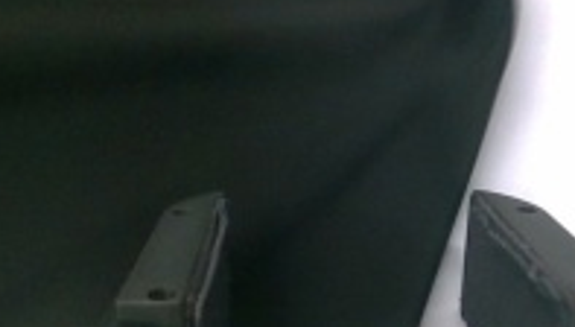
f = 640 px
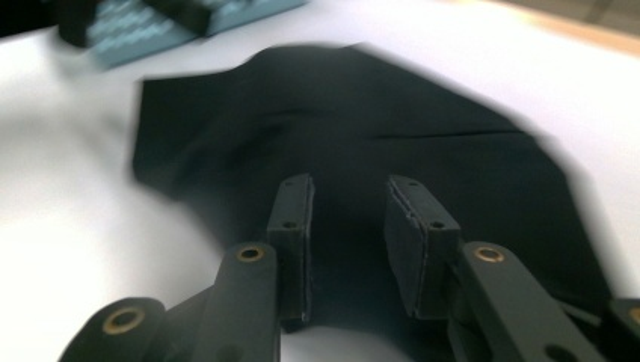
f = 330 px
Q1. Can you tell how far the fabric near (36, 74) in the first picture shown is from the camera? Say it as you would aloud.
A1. seven inches

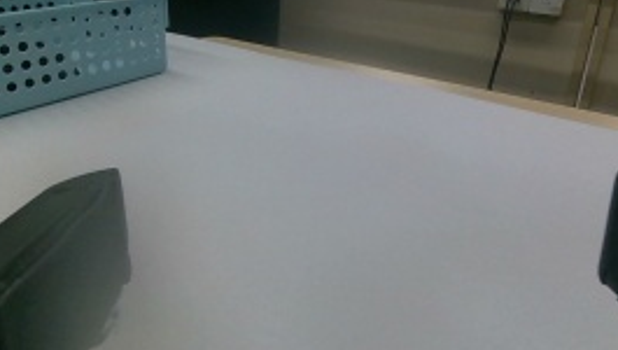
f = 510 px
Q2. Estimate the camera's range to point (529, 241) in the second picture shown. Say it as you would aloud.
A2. six inches

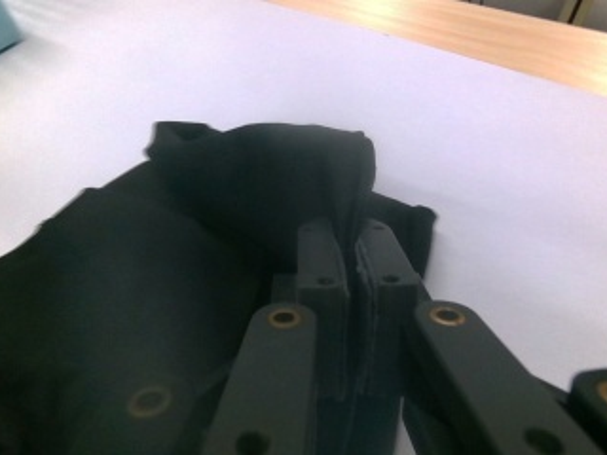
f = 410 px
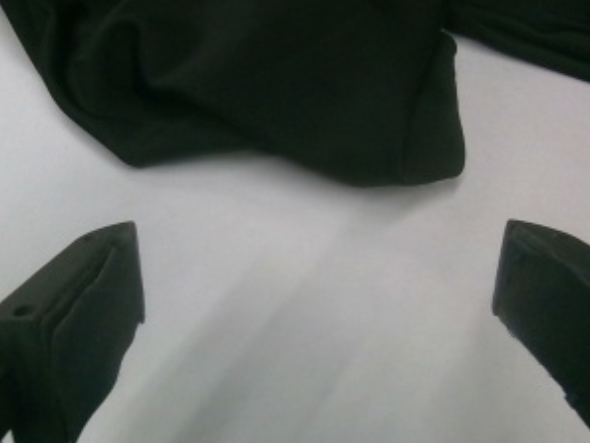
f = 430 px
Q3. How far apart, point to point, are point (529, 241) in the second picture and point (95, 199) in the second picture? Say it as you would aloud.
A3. ten inches

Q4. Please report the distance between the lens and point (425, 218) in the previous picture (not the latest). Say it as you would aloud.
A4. seven inches

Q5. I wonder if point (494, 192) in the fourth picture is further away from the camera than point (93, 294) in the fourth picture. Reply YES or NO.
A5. YES

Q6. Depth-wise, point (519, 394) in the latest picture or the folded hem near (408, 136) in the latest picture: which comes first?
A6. point (519, 394) in the latest picture

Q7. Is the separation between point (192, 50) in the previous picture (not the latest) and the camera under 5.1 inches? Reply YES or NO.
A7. NO

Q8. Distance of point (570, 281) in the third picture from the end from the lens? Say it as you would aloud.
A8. ten inches

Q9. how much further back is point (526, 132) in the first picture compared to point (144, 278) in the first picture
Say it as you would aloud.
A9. three inches

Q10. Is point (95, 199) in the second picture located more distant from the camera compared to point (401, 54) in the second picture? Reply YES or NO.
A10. NO

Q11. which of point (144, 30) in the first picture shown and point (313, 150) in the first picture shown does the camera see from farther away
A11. point (144, 30) in the first picture shown

